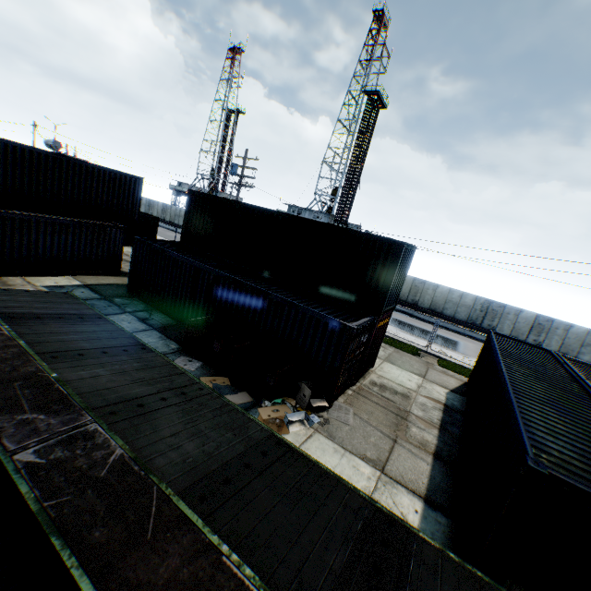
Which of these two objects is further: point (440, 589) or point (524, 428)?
point (524, 428)

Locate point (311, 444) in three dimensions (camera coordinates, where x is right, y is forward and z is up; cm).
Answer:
(45, 816, -412)

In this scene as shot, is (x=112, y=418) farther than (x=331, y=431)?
No

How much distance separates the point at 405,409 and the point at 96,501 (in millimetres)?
11449

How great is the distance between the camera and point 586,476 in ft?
16.0

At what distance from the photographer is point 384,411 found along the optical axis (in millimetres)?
10766

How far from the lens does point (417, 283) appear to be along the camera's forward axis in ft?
104

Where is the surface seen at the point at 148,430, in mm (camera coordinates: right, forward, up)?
(-1239, 2486, -1138)

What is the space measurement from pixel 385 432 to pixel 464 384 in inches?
320

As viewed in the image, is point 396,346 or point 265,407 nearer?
point 265,407

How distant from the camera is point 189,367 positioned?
33.7 feet

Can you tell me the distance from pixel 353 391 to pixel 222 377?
5095 mm

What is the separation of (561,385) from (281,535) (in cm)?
1133

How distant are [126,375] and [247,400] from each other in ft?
21.8

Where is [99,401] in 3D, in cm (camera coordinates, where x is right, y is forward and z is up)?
(-176, 264, -95)

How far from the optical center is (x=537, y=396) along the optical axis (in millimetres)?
7895

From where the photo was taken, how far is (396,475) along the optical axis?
786 cm

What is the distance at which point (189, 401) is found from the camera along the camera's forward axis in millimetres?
3117

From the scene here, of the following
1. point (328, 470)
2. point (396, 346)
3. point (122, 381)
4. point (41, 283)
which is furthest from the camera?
point (396, 346)

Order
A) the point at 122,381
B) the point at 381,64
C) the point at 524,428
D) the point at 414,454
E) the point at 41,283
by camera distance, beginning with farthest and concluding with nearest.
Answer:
the point at 381,64
the point at 41,283
the point at 414,454
the point at 524,428
the point at 122,381

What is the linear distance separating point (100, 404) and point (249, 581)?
192 centimetres

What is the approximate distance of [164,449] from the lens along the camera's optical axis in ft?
7.70

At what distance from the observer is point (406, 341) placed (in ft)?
65.9
